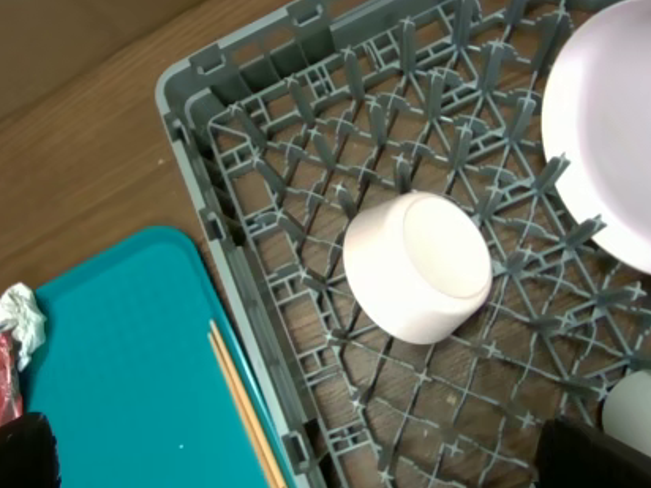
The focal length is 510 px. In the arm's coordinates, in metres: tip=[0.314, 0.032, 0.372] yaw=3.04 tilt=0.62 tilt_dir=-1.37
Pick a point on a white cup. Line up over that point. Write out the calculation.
White cup: pixel (416, 248)
Where the gripper would land: (386, 361)
Error right in the image: about 0.027 m
Error up in the image: about 0.082 m
Image right, in the arm's axes = (cos(yaw), sin(yaw)) = (cos(3.04), sin(3.04)) = (-0.995, 0.101)
Image up, in the arm's axes = (-sin(yaw), cos(yaw)) = (-0.101, -0.995)
Move = error right * image right + error up * image up = 0.027 * (-0.995, 0.101) + 0.082 * (-0.101, -0.995) = (-0.035, -0.079) m
Target = tip + move = (0.314, 0.032) + (-0.035, -0.079) = (0.279, -0.047) m
Distance to move = sqrt((-0.035)^2 + (-0.079)^2) = 0.086 m
Already lined up (within 0.02 m)? 0.086 >= 0.02, so no
